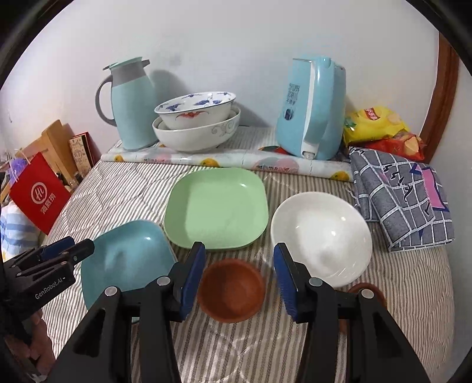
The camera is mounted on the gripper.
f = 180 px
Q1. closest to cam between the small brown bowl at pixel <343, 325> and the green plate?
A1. The small brown bowl

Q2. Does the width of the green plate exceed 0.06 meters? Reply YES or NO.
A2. YES

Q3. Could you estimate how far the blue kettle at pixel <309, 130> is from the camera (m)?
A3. About 0.259 meters

